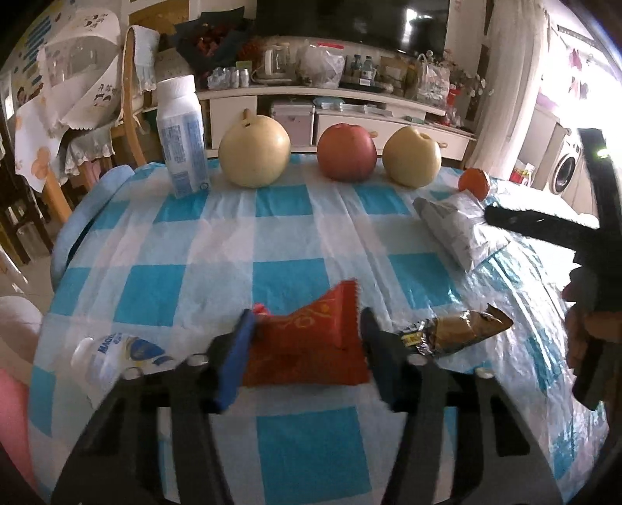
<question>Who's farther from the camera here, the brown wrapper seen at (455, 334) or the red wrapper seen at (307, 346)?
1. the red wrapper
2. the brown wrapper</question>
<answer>2</answer>
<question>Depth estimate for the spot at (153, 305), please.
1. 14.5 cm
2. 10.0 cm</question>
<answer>1</answer>
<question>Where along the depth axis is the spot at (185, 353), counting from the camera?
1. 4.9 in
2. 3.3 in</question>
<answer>1</answer>
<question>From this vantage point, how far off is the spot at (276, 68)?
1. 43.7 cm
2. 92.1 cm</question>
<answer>2</answer>
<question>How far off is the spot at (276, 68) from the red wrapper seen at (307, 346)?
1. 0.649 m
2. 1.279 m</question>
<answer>2</answer>
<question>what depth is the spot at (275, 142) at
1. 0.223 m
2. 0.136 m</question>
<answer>1</answer>
